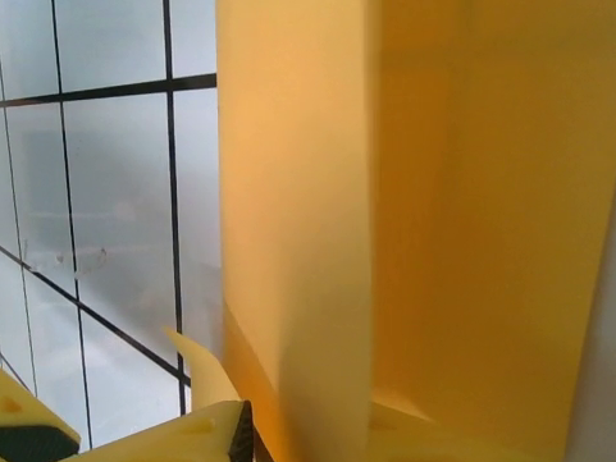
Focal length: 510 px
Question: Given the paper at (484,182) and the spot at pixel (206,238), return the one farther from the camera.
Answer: the spot at pixel (206,238)

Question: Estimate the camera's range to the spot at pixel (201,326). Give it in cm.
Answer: 16 cm

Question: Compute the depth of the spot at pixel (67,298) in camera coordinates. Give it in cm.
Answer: 26 cm

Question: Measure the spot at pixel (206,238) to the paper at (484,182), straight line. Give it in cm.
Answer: 9 cm

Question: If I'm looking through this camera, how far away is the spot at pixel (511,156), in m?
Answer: 0.08 m

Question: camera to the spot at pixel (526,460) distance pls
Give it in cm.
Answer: 7 cm

